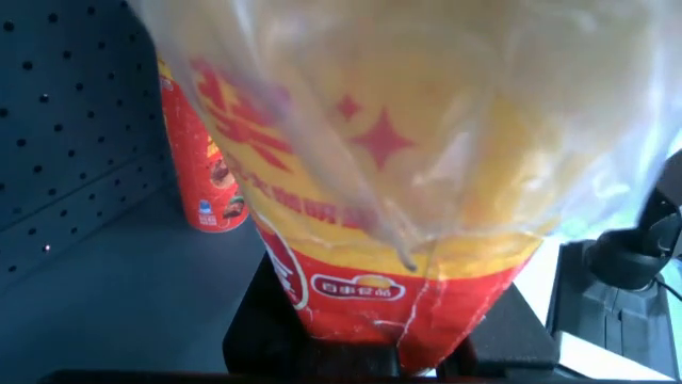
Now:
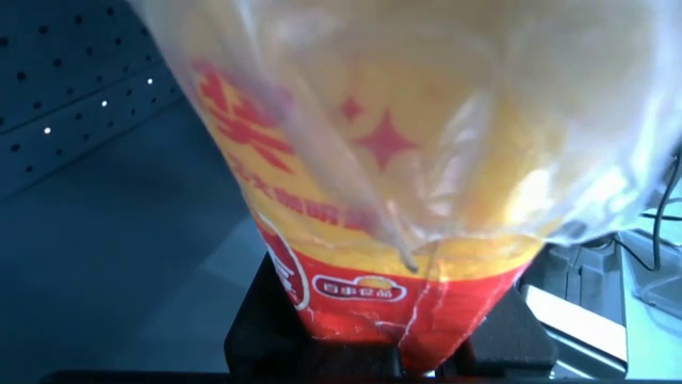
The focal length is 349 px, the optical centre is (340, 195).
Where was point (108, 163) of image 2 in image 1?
[141, 221]
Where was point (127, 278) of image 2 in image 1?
[153, 330]
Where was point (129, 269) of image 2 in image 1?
[155, 321]
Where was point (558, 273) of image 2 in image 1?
[595, 319]
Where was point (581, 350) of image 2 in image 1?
out of view
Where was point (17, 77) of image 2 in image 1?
[69, 153]
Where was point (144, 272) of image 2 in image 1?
[168, 324]
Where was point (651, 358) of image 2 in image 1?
out of view
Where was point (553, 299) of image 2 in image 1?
[588, 345]
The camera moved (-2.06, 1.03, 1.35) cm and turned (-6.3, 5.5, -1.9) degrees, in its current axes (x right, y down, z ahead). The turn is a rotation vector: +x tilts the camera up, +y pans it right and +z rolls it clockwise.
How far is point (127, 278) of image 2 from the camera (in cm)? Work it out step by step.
In image 1: (153, 330)
Lens distortion: small
With the camera's turn undone = (153, 330) rotated by (6.3, -5.5, 1.9) degrees = (111, 287)
Parallax in x = 111 − 127 = -16 px
Pixels from centre = 111 − 340 = -229 px
Depth = (focal length × move right − pixels from centre × move ahead) ÷ parallax = (349 × (-2.06) − (-229) × 1.35) ÷ (-16) = (-718.94 − (-309.15)) ÷ (-16) = -409.79 ÷ (-16) = 25.6 cm
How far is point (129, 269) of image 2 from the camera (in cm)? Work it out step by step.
In image 1: (155, 321)
Lens distortion: small
With the camera's turn undone = (155, 321) rotated by (6.3, -5.5, 1.9) degrees = (113, 278)
Parallax in x = 113 − 129 = -16 px
Pixels from centre = 113 − 340 = -227 px
Depth = (focal length × move right − pixels from centre × move ahead) ÷ parallax = (349 × (-2.06) − (-227) × 1.35) ÷ (-16) = (-718.94 − (-306.45)) ÷ (-16) = -412.49 ÷ (-16) = 25.8 cm
